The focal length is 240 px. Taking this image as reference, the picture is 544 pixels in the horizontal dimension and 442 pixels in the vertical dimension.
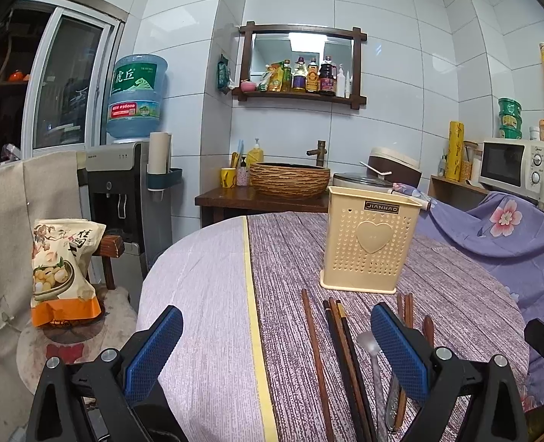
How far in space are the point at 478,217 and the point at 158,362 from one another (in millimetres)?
1135

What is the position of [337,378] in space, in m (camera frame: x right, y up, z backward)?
(0.065, -0.157, -0.190)

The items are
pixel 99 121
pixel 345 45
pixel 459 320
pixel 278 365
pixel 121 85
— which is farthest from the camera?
pixel 345 45

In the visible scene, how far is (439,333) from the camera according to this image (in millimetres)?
236

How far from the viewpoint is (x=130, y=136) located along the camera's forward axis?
2.710ft

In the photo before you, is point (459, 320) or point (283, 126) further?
point (283, 126)

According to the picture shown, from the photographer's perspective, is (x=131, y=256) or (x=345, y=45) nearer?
(x=131, y=256)

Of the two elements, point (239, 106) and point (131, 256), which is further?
point (239, 106)

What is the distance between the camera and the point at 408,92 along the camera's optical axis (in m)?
1.116

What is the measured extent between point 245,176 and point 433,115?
4.143 feet

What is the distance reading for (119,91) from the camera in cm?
71.3

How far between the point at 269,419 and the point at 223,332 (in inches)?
4.92

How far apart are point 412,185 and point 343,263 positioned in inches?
38.71

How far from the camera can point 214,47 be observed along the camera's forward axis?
2.914 ft

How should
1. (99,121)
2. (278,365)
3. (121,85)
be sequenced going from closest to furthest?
1. (278,365)
2. (121,85)
3. (99,121)

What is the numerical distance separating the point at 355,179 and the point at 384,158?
0.948ft

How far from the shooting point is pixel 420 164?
122.9 centimetres

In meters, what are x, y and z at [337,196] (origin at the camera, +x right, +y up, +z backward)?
(0.089, 0.035, -0.314)

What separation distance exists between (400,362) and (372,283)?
0.301 metres

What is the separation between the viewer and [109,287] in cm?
46.1

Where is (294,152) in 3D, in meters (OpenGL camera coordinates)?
(0.129, 0.404, -1.335)

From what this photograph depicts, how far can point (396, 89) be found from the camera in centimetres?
112.6

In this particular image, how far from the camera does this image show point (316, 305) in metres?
0.312
